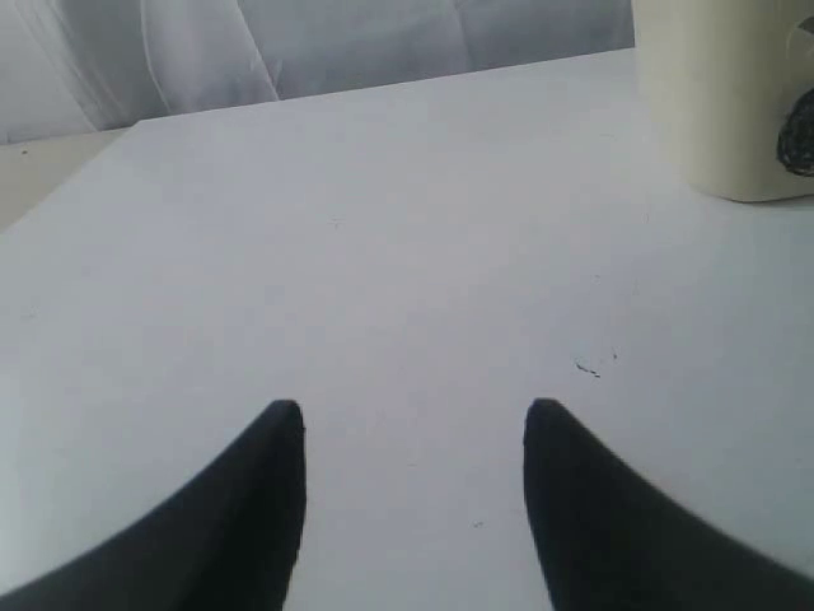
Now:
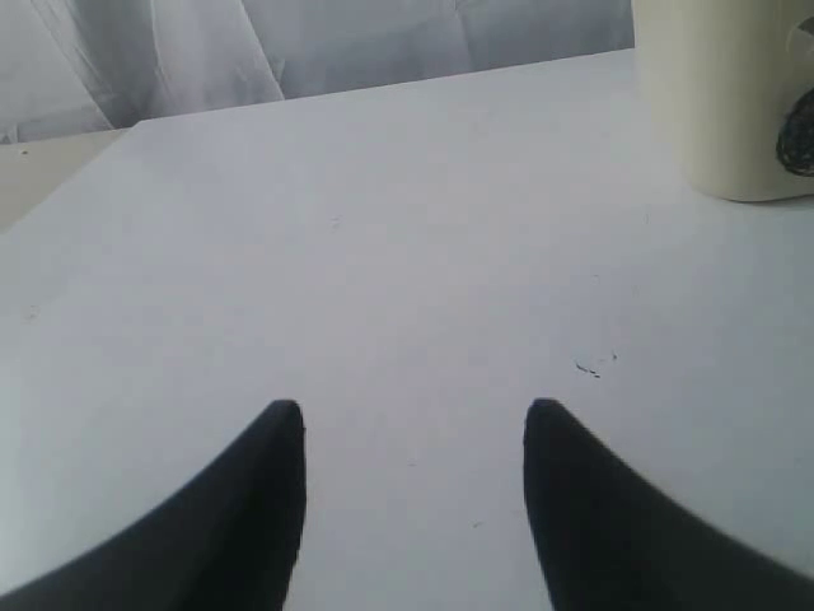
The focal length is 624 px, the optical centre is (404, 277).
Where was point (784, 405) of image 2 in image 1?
[785, 405]
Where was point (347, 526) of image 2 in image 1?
[347, 527]
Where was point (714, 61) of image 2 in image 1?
[714, 61]
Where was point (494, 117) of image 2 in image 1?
[492, 117]
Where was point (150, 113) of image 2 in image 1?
[145, 116]
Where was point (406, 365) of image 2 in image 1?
[405, 366]
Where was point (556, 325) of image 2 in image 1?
[556, 325]
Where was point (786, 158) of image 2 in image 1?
[787, 158]
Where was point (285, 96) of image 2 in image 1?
[281, 97]
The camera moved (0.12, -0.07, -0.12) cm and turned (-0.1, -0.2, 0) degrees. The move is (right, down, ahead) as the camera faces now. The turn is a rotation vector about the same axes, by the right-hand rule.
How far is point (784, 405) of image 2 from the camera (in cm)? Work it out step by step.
In image 1: (785, 405)
Lens distortion: small
With the camera's turn undone = (785, 405) rotated by (0.1, 0.2, 0) degrees = (788, 404)
Parallax in x = 788 - 784 = 4 px, too small to triangulate
Depth by eye ≈ 26.7 cm
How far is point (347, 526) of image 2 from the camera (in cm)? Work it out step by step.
In image 1: (347, 527)
Lens distortion: small
With the camera's turn undone = (347, 527) rotated by (0.1, 0.2, 0) degrees = (349, 526)
Parallax in x = 349 - 347 = 2 px, too small to triangulate
Depth by eye ≈ 26.3 cm
